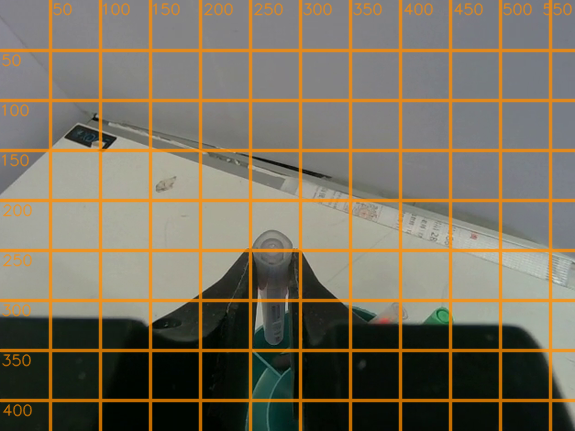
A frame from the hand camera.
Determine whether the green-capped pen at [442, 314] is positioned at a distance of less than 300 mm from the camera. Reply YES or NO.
YES

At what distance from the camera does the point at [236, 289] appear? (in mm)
Somewhere near 100 mm.

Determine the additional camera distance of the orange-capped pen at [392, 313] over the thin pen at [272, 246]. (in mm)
Looks like 95 mm.

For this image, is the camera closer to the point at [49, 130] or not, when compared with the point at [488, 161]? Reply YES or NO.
NO

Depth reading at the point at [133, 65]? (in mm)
The point at [133, 65] sits about 483 mm away.

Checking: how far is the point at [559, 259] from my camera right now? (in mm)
353 mm, roughly.

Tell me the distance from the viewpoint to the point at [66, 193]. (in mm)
Approximately 536 mm.

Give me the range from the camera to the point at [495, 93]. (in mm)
Its depth is about 274 mm.

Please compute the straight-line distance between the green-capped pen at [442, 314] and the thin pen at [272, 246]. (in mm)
Approximately 117 mm.

